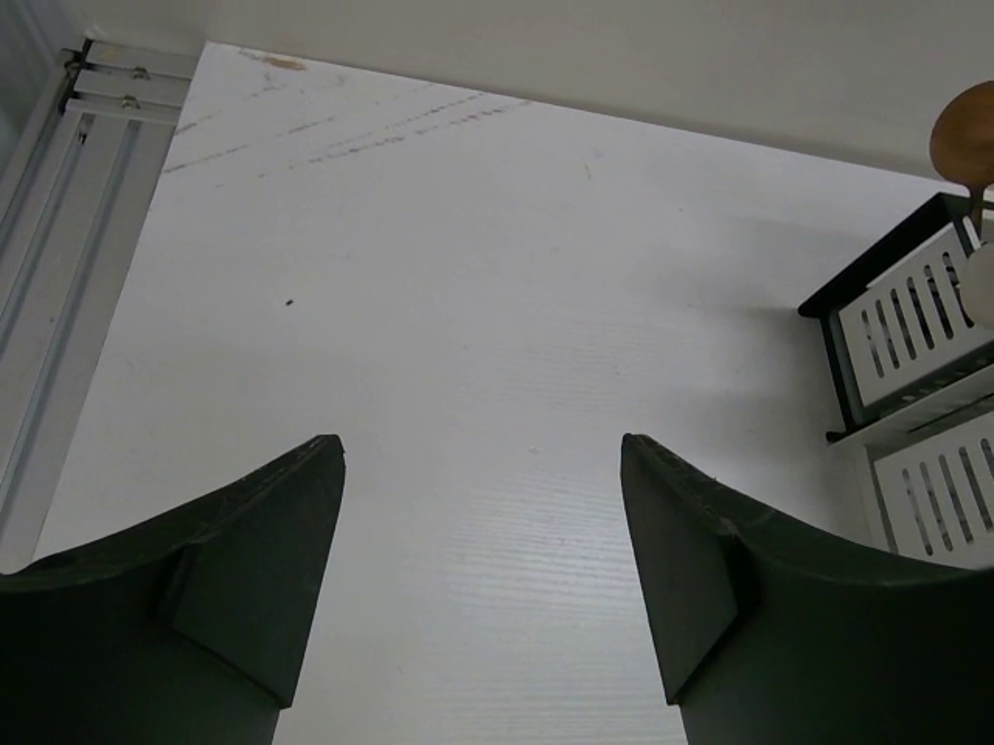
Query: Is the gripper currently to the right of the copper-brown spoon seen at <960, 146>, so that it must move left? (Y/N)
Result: N
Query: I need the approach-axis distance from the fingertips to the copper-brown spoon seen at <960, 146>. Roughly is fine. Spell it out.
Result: Eight inches
